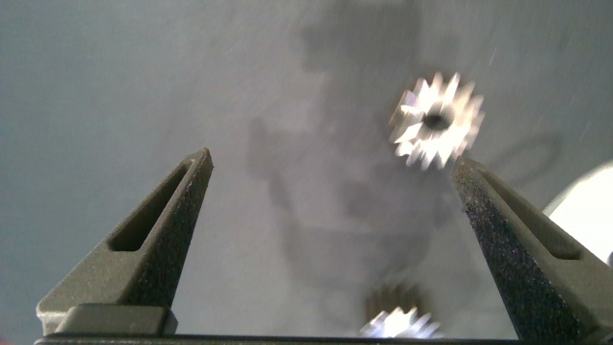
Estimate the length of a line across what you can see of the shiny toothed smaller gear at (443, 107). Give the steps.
Actual size ~ 5.1 cm
Edges: (417, 160), (459, 76)
Size in pixels = sqrt((459 - 417)**2 + (160 - 76)**2) = 94 px
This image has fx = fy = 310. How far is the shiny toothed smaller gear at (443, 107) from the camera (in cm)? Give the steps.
Distance = focal length * actual size / size in pixels = 310 * 5.1 / 94 = 16.8 cm
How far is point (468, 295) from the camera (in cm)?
22.2
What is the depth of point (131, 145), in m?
0.212
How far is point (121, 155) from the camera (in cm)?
21.7
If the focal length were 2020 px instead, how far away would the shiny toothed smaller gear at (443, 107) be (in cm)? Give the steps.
Distance = focal length * actual size / size in pixels = 2020 * 5.1 / 94 = 109.6 cm
